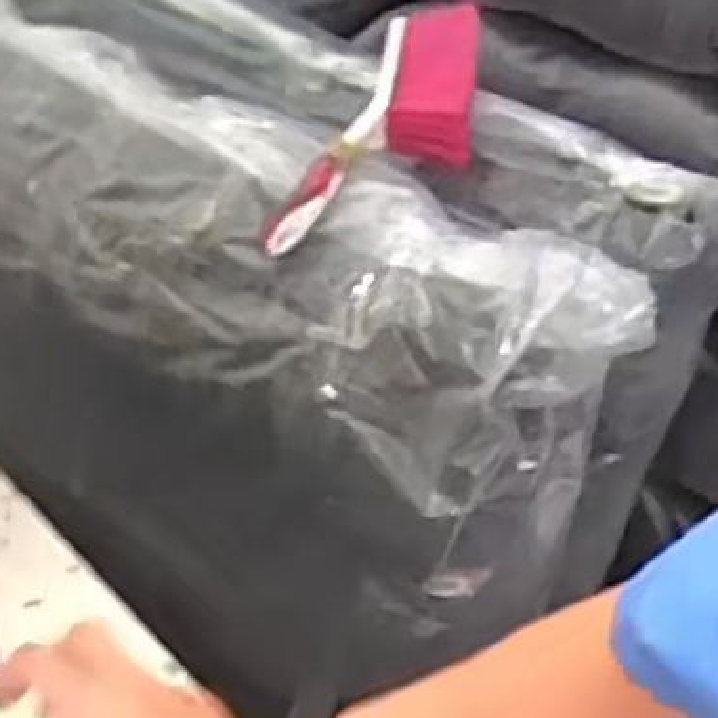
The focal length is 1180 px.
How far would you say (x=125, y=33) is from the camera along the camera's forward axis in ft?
3.71

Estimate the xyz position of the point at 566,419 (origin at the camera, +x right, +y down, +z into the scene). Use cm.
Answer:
(14.8, 4.3, 84.4)

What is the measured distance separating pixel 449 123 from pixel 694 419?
0.44 metres

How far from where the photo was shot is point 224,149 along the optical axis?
87.0cm

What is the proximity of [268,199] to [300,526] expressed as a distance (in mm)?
228

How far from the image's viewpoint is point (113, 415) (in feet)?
3.00

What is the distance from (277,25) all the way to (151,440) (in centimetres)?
39.9

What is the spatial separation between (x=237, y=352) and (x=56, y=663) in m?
0.34

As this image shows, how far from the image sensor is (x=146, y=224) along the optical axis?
2.741 ft

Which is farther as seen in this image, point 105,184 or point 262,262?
point 105,184

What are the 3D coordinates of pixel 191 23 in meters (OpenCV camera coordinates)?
(-0.154, -0.307, 1.100)

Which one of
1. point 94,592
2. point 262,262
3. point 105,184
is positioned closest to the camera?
point 94,592

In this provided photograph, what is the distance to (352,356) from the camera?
0.77 meters

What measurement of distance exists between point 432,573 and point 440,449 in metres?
0.09

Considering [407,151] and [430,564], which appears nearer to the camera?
[430,564]

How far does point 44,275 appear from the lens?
90.1 cm

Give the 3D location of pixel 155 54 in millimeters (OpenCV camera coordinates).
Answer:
(-189, -282, 1109)

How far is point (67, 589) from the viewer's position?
0.72 meters

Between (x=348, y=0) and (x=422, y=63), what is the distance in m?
0.28

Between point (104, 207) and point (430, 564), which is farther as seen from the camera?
point (104, 207)

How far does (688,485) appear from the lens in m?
1.21

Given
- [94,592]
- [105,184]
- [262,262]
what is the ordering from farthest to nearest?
1. [105,184]
2. [262,262]
3. [94,592]

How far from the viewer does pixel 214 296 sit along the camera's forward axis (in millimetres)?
811
